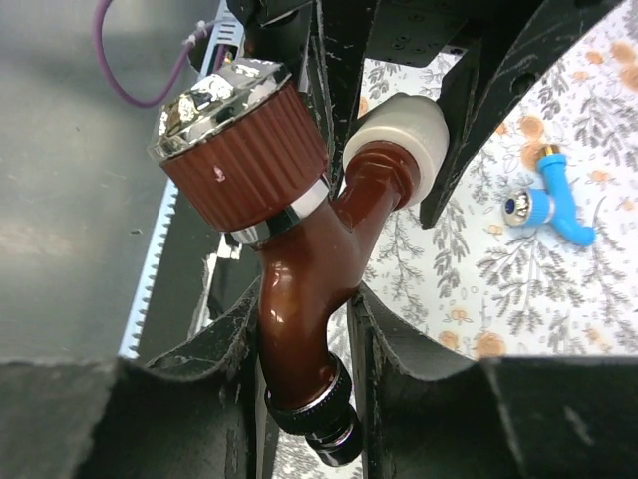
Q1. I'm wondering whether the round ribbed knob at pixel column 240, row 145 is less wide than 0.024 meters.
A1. no

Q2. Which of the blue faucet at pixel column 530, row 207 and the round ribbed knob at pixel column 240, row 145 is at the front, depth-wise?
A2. the round ribbed knob

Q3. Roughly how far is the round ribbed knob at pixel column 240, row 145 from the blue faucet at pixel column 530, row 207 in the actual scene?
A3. 0.36 meters

